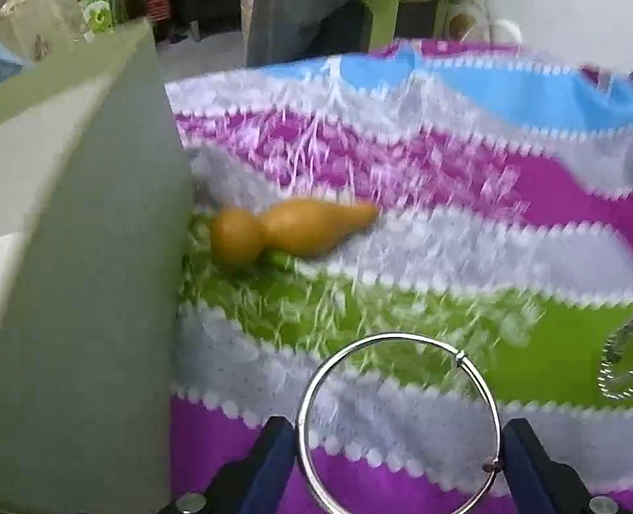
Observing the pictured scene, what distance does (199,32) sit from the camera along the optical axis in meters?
1.34

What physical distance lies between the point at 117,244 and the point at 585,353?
0.690ft

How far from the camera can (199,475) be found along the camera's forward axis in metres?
0.14

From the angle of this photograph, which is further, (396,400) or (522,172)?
(522,172)

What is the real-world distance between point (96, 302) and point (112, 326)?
1.2 centimetres

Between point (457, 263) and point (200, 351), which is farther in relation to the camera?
point (457, 263)

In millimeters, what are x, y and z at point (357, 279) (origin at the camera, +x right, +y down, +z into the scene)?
(19, 11, 190)

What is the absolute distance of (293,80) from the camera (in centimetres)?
28.7

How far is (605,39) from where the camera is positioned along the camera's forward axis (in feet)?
1.36

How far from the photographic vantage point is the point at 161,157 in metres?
0.17

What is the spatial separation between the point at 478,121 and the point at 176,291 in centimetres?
21.5

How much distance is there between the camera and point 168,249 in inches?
6.81

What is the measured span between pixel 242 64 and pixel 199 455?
4.232 feet

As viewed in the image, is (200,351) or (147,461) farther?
(200,351)

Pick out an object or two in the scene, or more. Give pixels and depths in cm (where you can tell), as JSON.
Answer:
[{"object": "orange gourd charm", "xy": [288, 229], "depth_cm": 18.3}, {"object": "thin silver bangle", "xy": [397, 437]}, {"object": "striped cloth", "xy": [533, 195], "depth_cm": 23.0}, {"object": "open pale green box", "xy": [84, 295], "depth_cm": 10.0}]

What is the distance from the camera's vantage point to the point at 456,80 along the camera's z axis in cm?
29.3

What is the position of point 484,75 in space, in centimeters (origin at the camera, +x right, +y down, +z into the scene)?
(13.0, -15.7, 29.4)

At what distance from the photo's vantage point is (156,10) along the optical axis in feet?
4.11
